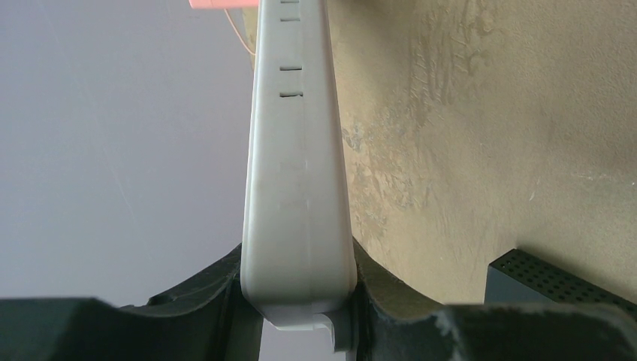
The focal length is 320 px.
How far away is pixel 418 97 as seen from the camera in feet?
0.734

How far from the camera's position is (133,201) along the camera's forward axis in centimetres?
49.2

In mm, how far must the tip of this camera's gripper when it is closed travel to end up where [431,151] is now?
125

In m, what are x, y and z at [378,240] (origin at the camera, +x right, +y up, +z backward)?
(0.056, -0.058, -0.330)

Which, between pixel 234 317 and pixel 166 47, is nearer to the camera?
pixel 234 317

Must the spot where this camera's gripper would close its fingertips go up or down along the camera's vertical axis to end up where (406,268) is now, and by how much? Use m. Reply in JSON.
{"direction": "down", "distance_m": 0.055}

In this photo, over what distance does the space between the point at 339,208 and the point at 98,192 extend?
1.630 feet

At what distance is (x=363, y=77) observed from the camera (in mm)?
270

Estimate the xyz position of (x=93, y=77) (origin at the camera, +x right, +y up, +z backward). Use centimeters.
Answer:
(-30.3, 13.9, -42.0)

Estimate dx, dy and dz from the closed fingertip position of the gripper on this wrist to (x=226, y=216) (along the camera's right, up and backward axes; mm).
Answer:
(-166, -36, -430)

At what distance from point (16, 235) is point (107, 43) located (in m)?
0.286

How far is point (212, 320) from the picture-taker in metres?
0.064

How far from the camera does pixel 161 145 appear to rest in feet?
1.600

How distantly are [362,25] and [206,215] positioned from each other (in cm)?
42.6

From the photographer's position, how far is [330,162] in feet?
0.331

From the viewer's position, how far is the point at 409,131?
24.2 centimetres

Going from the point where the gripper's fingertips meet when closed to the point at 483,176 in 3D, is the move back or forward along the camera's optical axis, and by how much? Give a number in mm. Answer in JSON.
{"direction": "forward", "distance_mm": 48}

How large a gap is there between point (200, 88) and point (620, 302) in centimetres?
51.2

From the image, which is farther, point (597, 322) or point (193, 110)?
point (193, 110)

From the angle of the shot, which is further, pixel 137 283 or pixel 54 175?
pixel 137 283

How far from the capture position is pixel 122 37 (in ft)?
1.384

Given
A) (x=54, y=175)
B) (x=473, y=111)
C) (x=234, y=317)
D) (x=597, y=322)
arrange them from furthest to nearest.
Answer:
(x=54, y=175)
(x=473, y=111)
(x=234, y=317)
(x=597, y=322)

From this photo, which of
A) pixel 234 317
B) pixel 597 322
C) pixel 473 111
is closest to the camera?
pixel 597 322

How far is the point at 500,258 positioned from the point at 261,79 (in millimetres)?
163

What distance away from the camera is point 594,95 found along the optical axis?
0.135 meters

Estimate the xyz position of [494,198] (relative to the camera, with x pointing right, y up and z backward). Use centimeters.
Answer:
(10.3, -0.9, -19.4)

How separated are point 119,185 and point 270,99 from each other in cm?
46.4
